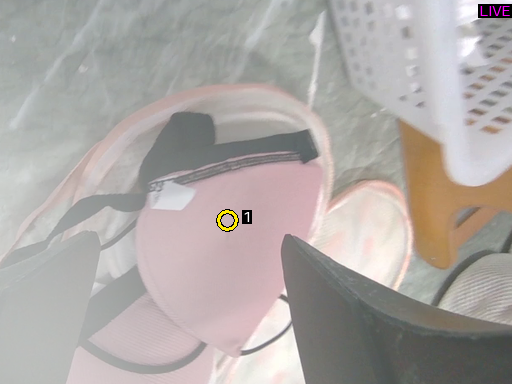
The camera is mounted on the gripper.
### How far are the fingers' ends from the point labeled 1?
About 2.8 in.

